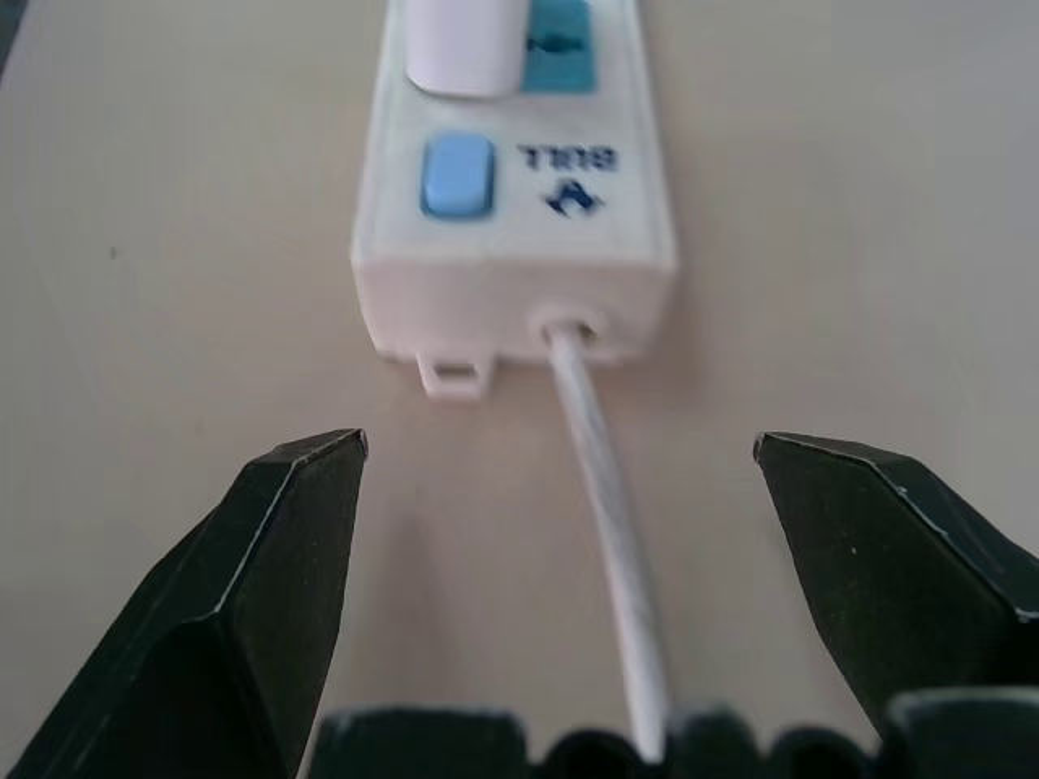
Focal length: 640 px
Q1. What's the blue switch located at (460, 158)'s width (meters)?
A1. 0.013 meters

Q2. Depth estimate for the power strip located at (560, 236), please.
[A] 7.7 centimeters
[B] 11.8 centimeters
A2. B

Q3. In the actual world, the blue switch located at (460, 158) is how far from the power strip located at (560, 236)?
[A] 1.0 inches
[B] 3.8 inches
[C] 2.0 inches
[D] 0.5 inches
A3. A

